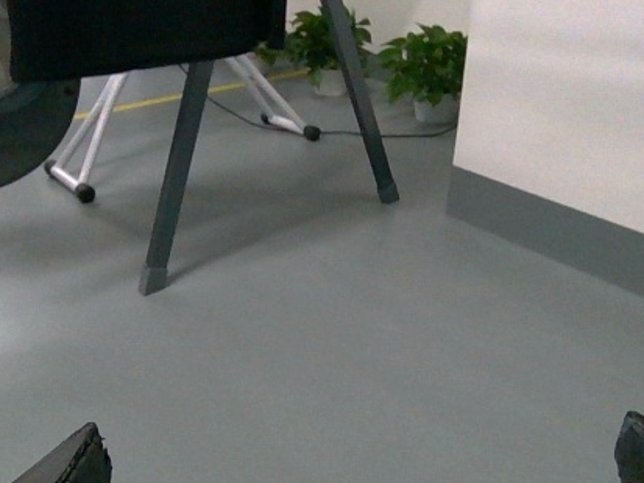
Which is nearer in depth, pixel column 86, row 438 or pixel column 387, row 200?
Pixel column 86, row 438

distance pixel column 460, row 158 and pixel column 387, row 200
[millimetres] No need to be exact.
192 mm

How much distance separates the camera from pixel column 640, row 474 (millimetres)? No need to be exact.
91 mm

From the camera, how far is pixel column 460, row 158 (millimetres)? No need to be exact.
1407 mm

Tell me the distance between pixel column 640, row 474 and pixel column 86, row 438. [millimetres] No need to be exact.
82 mm

